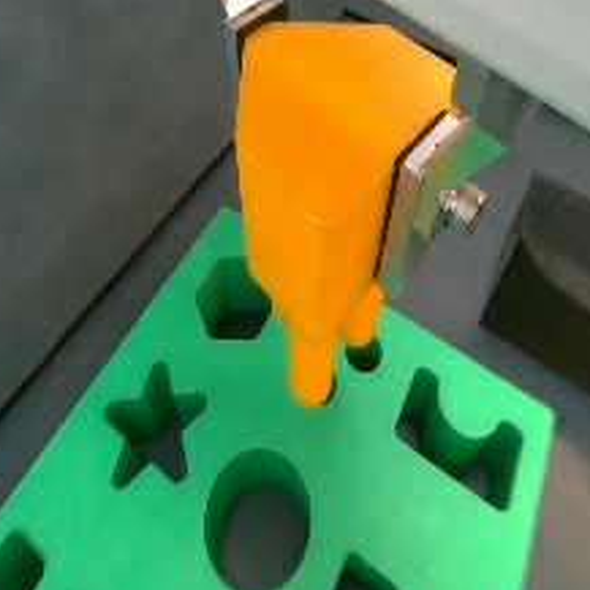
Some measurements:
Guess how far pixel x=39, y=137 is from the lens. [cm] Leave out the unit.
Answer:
29.4
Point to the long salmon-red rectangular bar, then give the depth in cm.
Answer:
No long salmon-red rectangular bar in view.
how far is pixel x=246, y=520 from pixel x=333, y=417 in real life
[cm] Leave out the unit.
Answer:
7.5
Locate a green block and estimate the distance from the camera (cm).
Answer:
x=335, y=463, 22.4 centimetres
